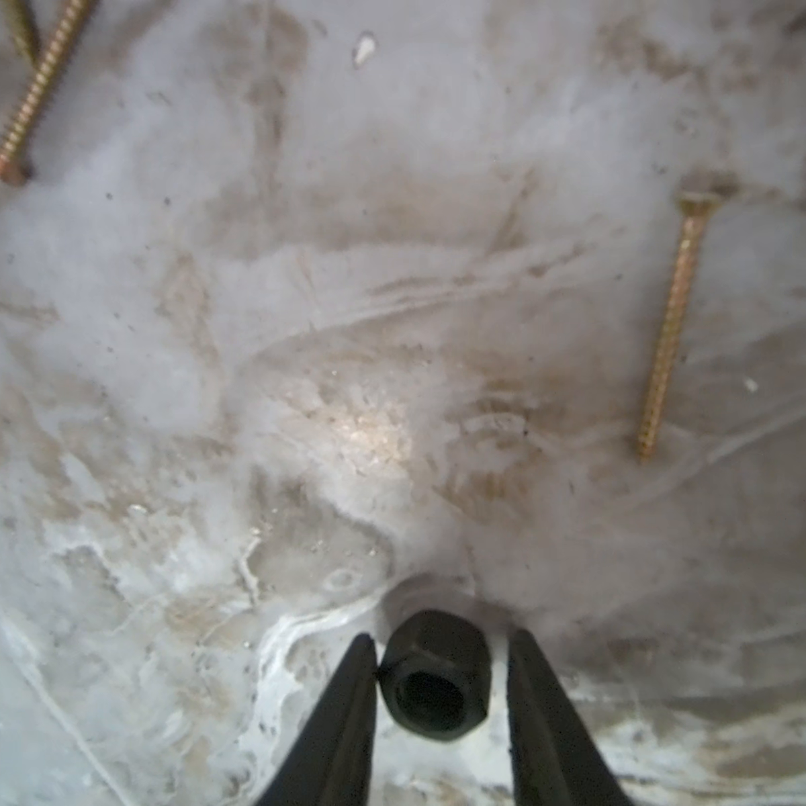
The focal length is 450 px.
Which of the small black hexagonal metal nut at (436,664) or the thin gold screw at (2,163) does not have the other one to its left, from the camera's view? the thin gold screw
Which side edge of the image is the thin gold screw at (2,163) not nearer to than the small black hexagonal metal nut at (436,664), right or left? right
